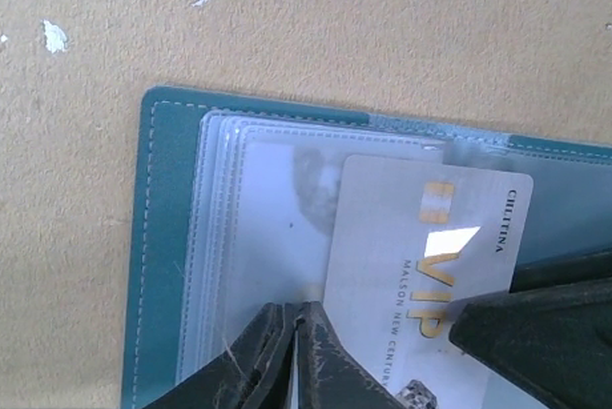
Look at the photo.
> How big is the sideways gap from the hand to the card located at (430, 219), and which way?
A) 3.8 cm right
B) 3.8 cm left
A)
> What is the remaining forward travel for the fingers to reach the card located at (430, 219)?
A) 1.7 cm
B) 2.7 cm
C) 1.1 cm
B)
